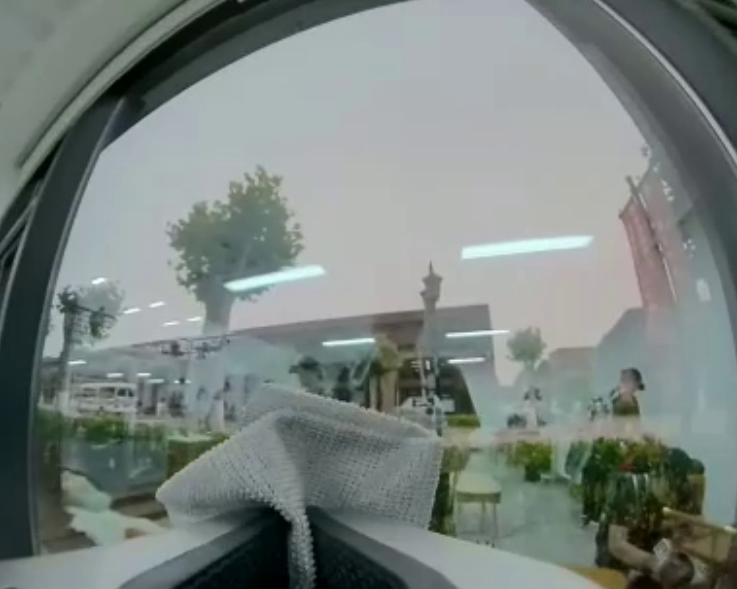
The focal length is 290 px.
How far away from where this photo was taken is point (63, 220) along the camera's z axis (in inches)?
26.15

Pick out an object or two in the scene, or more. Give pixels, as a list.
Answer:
- cloth [319,444]

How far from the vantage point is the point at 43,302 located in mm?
561

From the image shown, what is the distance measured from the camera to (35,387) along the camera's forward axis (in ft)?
1.565

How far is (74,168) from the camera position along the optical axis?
0.723m
